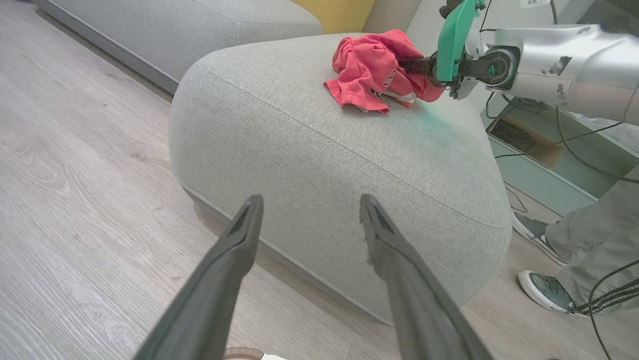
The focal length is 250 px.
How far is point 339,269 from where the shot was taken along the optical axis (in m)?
0.370

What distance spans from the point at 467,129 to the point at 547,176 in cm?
125.6

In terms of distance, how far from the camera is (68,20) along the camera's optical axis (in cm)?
83.6

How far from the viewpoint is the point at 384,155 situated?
0.315m

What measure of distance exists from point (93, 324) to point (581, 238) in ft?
4.316

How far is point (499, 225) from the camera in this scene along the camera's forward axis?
1.012 ft

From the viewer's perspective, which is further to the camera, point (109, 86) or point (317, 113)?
point (109, 86)

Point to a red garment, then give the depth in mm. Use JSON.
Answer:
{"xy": [371, 70], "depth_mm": 342}

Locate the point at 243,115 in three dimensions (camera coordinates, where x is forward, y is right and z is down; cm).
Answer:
(33.4, -10.1, -7.7)

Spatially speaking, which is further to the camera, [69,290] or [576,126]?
[576,126]

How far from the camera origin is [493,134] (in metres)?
1.329

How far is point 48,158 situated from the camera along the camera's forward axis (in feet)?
1.672

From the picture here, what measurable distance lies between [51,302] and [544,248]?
1.471m

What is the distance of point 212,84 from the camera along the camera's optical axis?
0.347 metres

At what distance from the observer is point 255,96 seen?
1.097 feet

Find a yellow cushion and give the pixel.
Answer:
[340,10]

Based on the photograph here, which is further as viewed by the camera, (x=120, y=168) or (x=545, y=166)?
(x=545, y=166)

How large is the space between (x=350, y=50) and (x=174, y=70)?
582 millimetres

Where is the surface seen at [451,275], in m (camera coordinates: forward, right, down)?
(0.316, 0.176, 0.137)

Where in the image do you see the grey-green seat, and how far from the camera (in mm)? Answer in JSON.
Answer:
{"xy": [324, 149], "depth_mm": 313}
